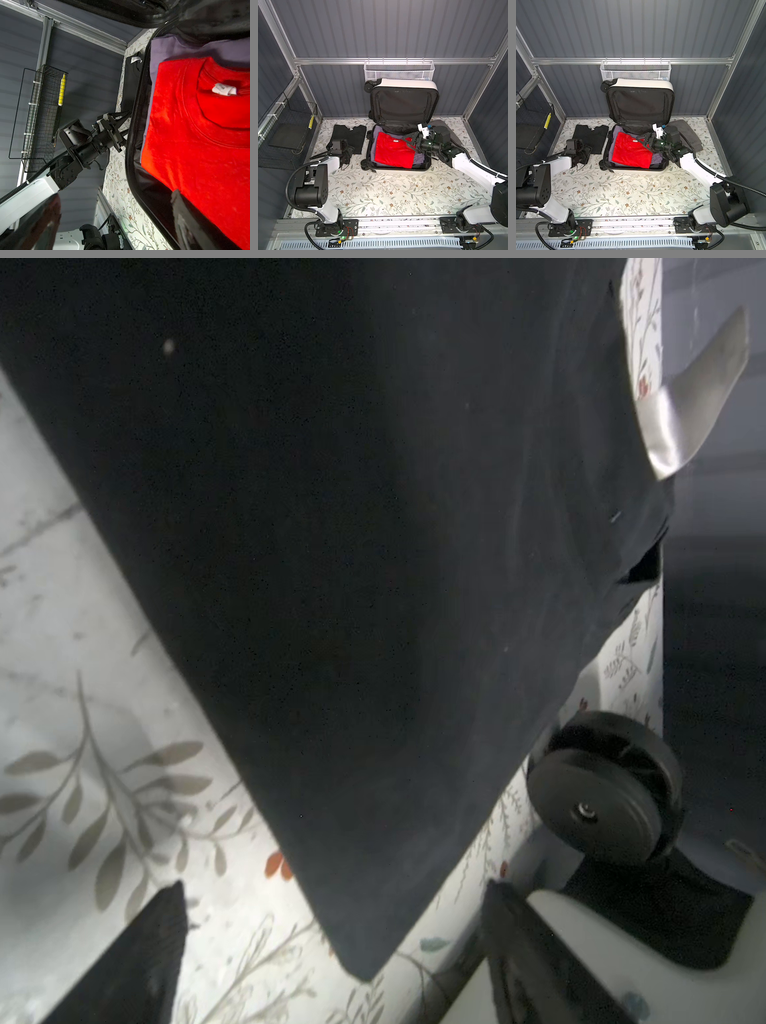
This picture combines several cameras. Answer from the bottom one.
Gripper needs to go left or right to reach the luggage seen at (661, 945)? Answer: right
how far till the fingertips are even with the folded black shirt seen at (352, 568)
(Unit: inches) Answer: 1.5 inches
Along the gripper's pointing direction, how far is the fingertip plane from the luggage seen at (661, 945)? (Unit: inches) Answer: 2.1 inches
Find the gripper displacement, left-right and up-down in the camera view, that aligns it with the folded black shirt seen at (352, 568). (Unit: inches) Answer: right: 0.2 inches, then up: 2.3 inches
